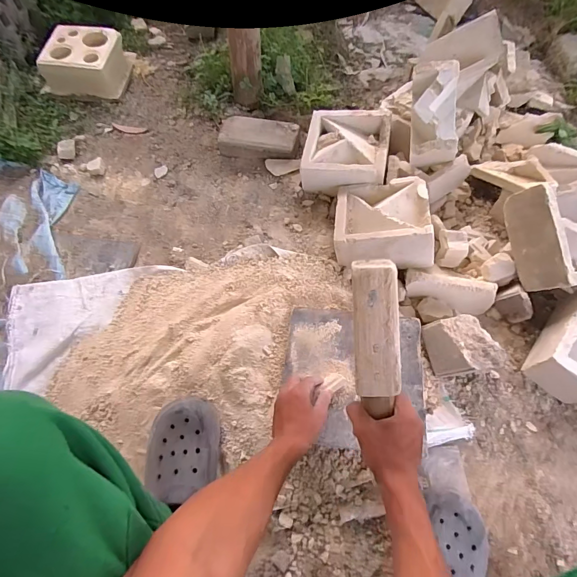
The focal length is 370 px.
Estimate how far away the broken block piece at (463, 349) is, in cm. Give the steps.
Opposite edges: (425, 350), (504, 350)
Actual span ≈ 15.0 cm
Span in the image = 504 - 425 = 79 px
Distance from the camera = focal length * actual span / span in the image = 370 * 15.0 / 79 = 70.3 cm
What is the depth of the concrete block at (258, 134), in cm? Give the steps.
Opposite edges: (218, 135), (299, 143)
Actual span ≈ 22.6 cm
Span in the image = sqrt((299 - 218)^2 + (143 - 135)^2) = 81 px
Distance from the camera = focal length * actual span / span in the image = 370 * 22.6 / 81 = 103.2 cm
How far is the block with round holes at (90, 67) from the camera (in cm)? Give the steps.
Opposite edges: (36, 63), (132, 63)
Actual span ≈ 31.3 cm
Span in the image = 132 - 36 = 96 px
Distance from the camera = focal length * actual span / span in the image = 370 * 31.3 / 96 = 120.6 cm
